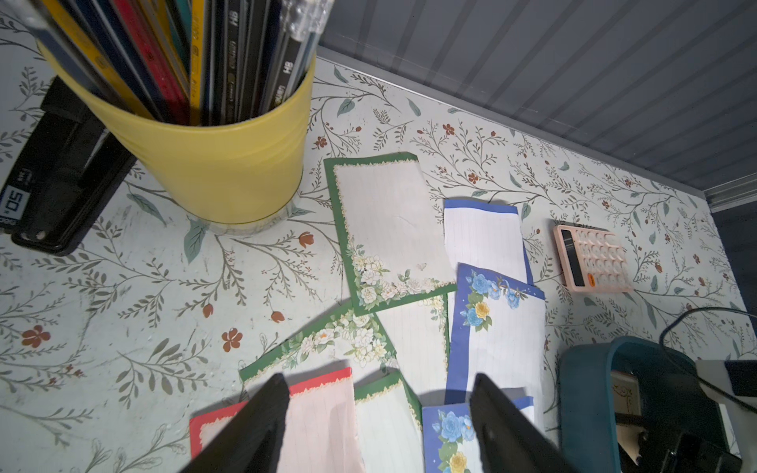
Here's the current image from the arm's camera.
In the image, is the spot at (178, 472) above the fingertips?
No.
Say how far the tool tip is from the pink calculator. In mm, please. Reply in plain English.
Looks like 413 mm.
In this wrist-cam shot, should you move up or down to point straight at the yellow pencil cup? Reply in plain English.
Go up to aim at the yellow pencil cup.
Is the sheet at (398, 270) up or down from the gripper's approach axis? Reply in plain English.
The gripper should go down.
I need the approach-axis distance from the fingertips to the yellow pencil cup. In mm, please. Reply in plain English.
Approx. 80 mm.
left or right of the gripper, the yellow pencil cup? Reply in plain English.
Left for the yellow pencil cup.
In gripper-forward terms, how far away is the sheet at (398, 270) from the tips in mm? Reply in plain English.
181 mm along the approach axis.
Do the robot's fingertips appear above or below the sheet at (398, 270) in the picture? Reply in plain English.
In the picture, the robot's fingertips are below the sheet at (398, 270).
